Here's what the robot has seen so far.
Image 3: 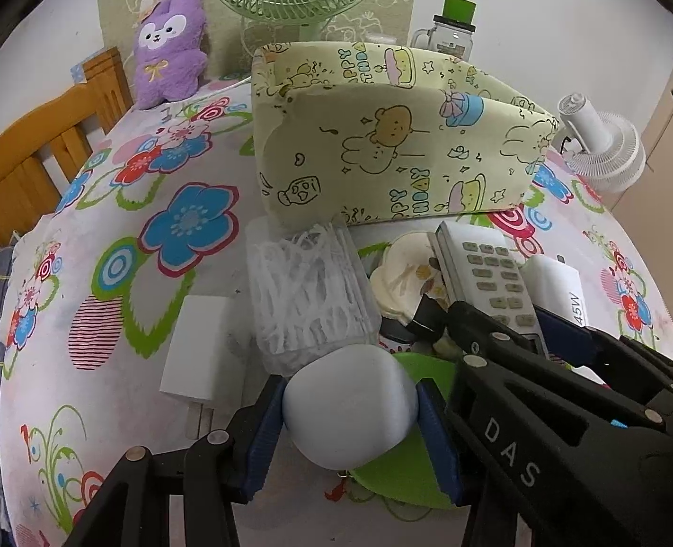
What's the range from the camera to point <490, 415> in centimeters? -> 5.4 centimeters.
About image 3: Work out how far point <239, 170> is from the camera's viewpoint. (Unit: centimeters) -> 23.3 centimeters.
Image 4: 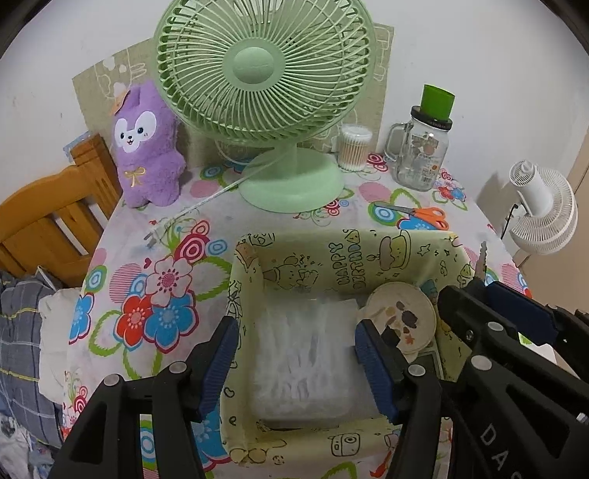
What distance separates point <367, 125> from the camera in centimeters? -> 43.5 centimeters.
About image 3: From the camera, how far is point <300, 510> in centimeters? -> 9.9 centimeters.
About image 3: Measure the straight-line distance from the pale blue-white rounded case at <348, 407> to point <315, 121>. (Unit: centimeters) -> 11.9 centimeters.
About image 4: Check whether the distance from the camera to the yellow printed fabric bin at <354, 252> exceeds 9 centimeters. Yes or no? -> Yes.
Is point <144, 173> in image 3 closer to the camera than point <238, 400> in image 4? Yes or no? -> No.
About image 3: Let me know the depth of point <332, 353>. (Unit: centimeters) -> 11.3 centimeters.
